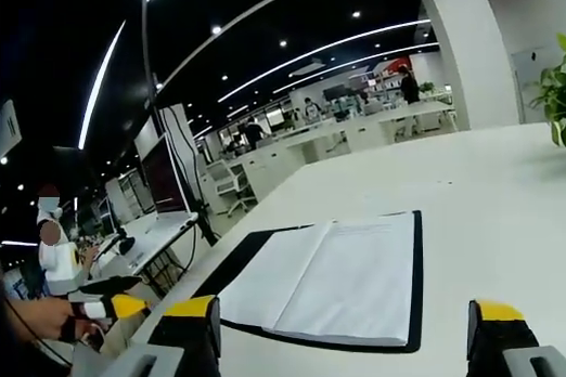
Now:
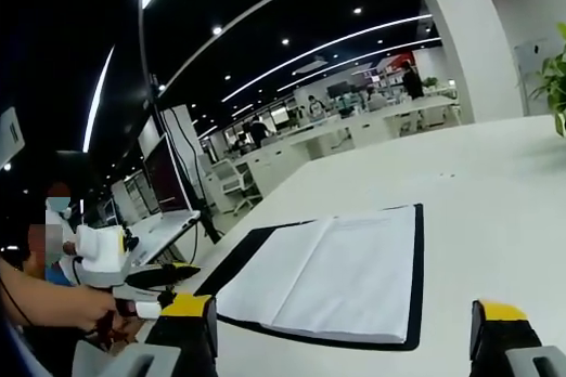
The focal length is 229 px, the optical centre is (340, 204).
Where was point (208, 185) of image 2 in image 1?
[203, 186]
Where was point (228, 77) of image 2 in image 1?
[225, 77]
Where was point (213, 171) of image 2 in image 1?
[207, 172]
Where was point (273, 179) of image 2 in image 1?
[268, 181]
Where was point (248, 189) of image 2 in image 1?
[243, 190]
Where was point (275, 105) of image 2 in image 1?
[271, 107]
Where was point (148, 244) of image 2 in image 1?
[144, 245]
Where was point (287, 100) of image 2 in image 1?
[283, 102]
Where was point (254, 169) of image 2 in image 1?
[249, 171]
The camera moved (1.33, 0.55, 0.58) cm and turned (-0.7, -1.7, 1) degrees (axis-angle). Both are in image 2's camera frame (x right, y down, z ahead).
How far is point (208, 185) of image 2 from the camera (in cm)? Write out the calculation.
Same point in image 1: (203, 186)
Lens distortion: too large to triangulate
Estimated depth ~ 319.6 cm
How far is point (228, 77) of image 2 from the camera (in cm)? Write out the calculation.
Same point in image 1: (225, 77)
Lens distortion: too large to triangulate
Estimated depth ~ 402.2 cm
